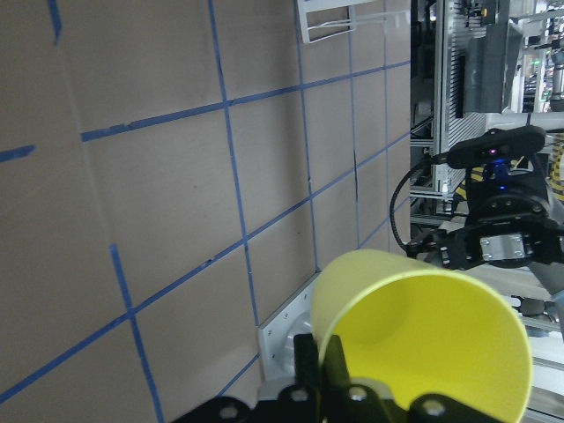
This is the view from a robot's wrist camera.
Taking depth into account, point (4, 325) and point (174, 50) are 414 mm apart.
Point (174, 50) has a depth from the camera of 591 mm.
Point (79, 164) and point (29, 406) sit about 291 mm from each other.
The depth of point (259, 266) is 818 mm.
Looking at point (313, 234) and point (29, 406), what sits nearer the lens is point (29, 406).
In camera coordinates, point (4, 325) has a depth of 443 mm.
